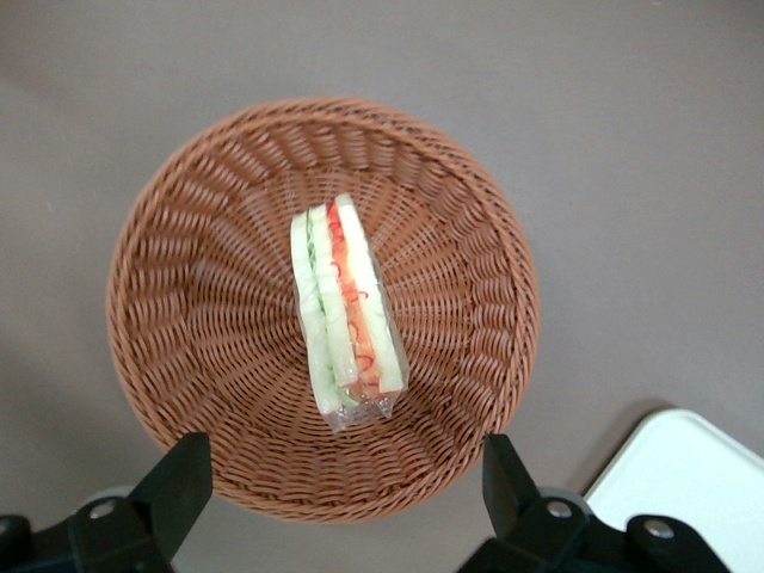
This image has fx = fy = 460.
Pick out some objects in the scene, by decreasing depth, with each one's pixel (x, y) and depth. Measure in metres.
1. white plastic tray: [677, 463]; 0.382 m
2. brown wicker basket: [204, 334]; 0.355 m
3. wrapped sandwich: [357, 361]; 0.246 m

